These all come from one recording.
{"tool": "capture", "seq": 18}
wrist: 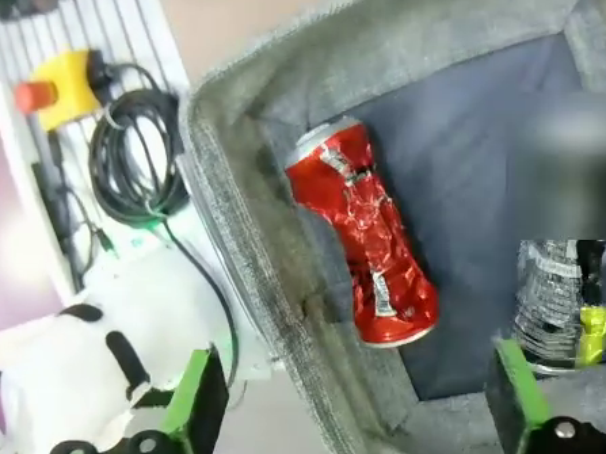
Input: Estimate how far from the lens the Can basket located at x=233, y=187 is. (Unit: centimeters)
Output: 25.4 cm
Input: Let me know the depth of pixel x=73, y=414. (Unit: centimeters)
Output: 35.4 cm
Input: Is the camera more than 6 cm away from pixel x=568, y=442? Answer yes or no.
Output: yes
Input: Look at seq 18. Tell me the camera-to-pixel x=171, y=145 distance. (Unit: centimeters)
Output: 48.0 cm
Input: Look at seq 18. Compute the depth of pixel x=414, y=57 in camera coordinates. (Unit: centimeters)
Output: 25.3 cm
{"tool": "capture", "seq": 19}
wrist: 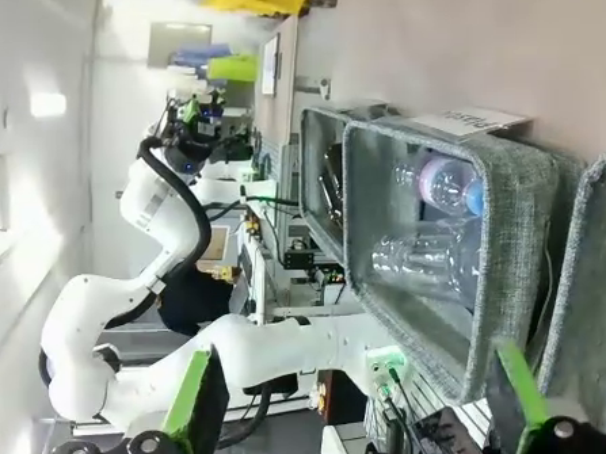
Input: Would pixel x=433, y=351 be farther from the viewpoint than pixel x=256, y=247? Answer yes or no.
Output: no
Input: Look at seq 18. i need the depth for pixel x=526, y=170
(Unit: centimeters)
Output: 25.0 cm
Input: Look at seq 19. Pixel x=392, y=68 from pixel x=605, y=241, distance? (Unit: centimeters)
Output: 53.0 cm
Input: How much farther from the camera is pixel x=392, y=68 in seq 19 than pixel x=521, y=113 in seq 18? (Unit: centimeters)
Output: 47.3 cm
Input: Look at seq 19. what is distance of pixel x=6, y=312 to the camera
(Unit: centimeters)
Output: 295.6 cm
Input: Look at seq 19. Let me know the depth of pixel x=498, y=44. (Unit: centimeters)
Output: 44.8 cm
